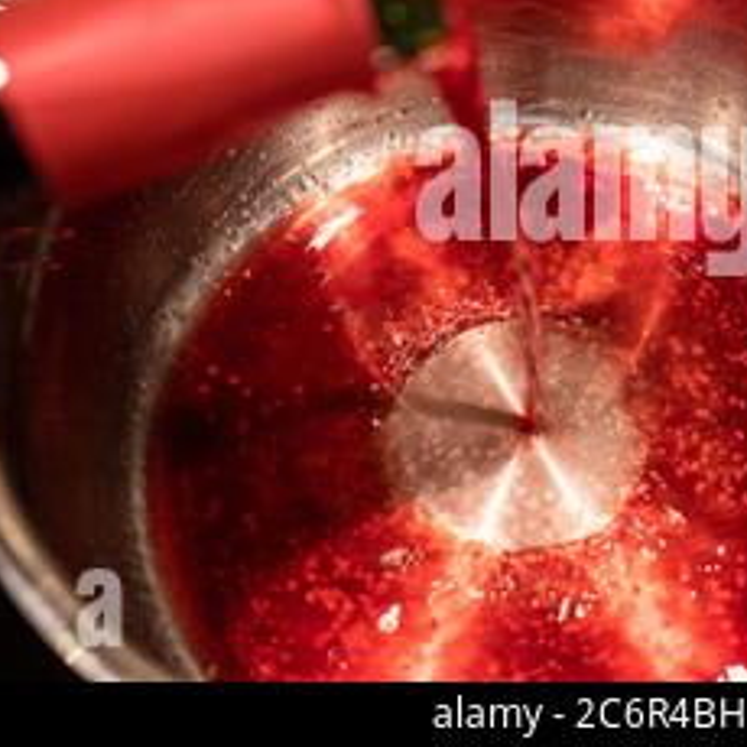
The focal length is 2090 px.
Give the depth of the pouring wine stream relative to the camera. In cm, please. No need to be exact.
39
